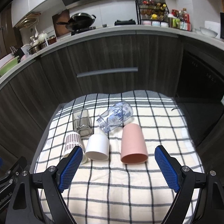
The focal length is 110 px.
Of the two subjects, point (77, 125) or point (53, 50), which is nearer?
point (77, 125)

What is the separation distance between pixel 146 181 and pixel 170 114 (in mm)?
280

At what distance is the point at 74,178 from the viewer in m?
0.264

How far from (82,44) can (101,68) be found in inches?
11.62

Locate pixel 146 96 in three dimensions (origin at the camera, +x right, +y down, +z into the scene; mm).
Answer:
(164, -75, 485)

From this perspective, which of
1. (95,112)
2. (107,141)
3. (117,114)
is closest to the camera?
(107,141)

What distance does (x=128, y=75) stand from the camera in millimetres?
940

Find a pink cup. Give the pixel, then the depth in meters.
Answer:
[133,143], 0.255 meters

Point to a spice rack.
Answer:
[151,12]

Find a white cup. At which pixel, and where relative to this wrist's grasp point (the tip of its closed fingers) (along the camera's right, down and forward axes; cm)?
(98,146), offset (-4.6, 4.8, 14.4)

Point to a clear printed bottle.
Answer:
[116,116]

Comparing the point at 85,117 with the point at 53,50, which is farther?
the point at 53,50

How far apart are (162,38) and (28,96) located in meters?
1.275

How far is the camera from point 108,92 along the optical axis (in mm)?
1107

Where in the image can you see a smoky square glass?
(81, 121)

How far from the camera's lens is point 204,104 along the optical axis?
19.27 inches

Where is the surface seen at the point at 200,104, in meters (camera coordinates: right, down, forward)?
(0.592, -0.064, 0.525)

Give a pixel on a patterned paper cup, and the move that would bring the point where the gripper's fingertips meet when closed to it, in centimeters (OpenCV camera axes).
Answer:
[73, 142], offset (-12.7, 4.4, 16.9)

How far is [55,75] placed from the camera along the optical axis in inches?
38.97

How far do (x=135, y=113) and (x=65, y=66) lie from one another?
2.879 ft

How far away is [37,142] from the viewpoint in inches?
33.69

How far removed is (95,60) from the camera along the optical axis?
0.864 metres

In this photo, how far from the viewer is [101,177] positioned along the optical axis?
0.860ft
